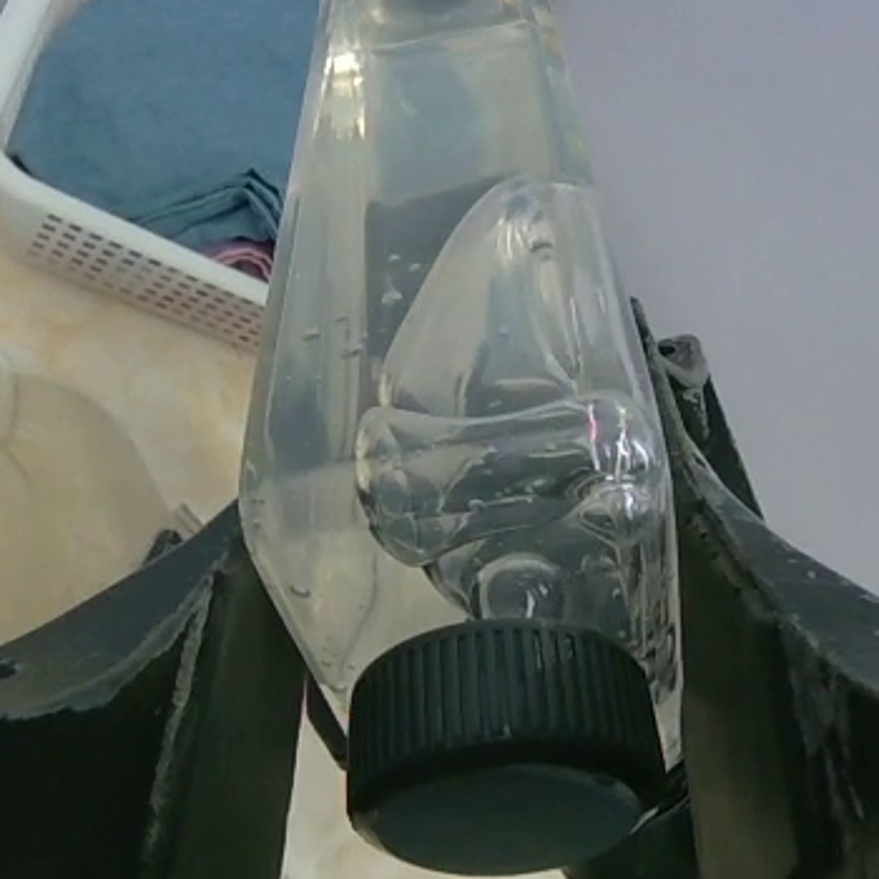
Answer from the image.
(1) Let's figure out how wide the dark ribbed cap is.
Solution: around 3.3 cm
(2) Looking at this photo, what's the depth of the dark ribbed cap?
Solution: around 9.7 cm
